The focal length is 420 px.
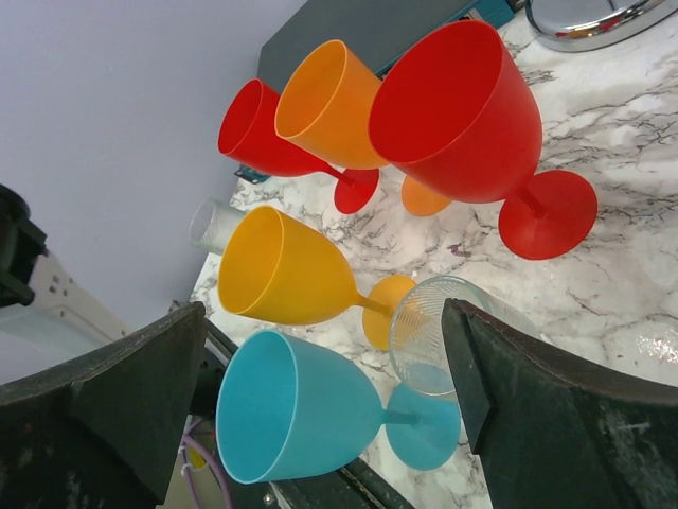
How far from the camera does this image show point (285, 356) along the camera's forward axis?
0.912ft

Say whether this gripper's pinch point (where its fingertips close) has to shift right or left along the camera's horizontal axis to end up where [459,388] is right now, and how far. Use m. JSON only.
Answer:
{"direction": "right", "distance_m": 0.045}

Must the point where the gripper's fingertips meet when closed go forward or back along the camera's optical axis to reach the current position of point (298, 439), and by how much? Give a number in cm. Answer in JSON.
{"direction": "forward", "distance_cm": 6.5}

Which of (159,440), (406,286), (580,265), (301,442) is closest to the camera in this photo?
(159,440)

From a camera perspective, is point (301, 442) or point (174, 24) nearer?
point (301, 442)

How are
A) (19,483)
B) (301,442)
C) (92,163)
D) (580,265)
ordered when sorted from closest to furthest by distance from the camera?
(19,483) → (301,442) → (580,265) → (92,163)

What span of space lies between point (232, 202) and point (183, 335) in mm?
676

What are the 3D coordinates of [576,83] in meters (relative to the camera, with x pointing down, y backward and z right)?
(-0.146, -0.343, 0.196)

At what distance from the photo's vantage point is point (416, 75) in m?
0.250

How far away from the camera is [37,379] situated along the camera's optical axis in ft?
0.268

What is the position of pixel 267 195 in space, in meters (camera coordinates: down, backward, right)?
(-0.101, -0.679, -0.122)

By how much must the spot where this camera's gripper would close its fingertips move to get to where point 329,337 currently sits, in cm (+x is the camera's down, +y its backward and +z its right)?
(6.9, -31.1, -0.8)

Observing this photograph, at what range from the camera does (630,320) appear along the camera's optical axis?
263 millimetres

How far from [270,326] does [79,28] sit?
55.0 centimetres

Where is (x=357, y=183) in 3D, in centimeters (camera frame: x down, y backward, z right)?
(-9.0, -51.0, 1.9)

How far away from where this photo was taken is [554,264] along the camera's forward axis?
30.9 centimetres

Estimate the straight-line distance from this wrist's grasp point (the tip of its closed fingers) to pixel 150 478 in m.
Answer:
0.072

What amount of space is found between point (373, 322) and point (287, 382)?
0.473ft

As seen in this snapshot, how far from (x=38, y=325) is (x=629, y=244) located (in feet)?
1.493

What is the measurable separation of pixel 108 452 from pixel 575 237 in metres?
0.314

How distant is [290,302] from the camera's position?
0.291 m

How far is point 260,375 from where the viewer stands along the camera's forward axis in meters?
0.281

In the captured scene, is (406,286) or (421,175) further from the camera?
(406,286)

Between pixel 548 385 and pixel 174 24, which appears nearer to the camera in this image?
pixel 548 385

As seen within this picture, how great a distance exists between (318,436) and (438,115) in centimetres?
20.6

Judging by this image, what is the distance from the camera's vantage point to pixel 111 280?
2.415 ft

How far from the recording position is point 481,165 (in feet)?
0.698
